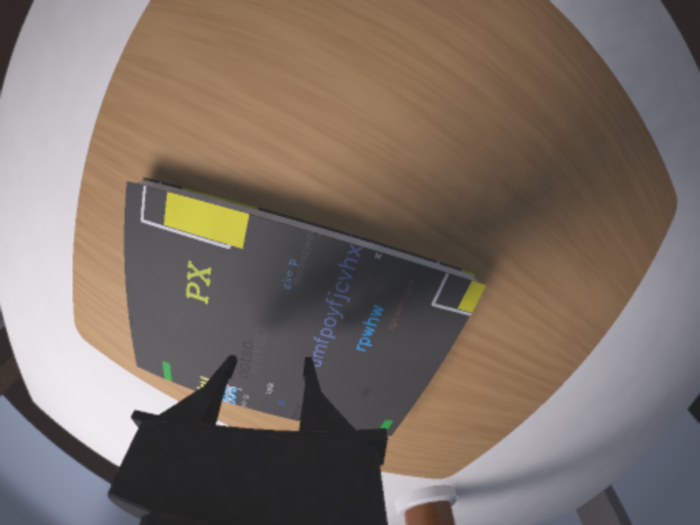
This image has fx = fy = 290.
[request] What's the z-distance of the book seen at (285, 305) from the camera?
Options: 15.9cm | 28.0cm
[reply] 15.9cm
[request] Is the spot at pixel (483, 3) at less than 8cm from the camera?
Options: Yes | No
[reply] No
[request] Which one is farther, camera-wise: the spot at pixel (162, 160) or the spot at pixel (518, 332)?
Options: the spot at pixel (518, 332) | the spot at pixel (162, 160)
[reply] the spot at pixel (518, 332)
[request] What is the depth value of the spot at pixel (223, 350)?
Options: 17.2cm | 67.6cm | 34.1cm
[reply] 17.2cm
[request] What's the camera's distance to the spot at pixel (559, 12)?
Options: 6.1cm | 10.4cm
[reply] 10.4cm
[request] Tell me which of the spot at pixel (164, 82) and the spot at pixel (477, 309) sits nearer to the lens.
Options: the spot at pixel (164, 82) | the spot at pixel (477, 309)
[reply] the spot at pixel (164, 82)
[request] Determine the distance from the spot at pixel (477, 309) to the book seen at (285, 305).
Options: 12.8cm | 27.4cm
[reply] 12.8cm
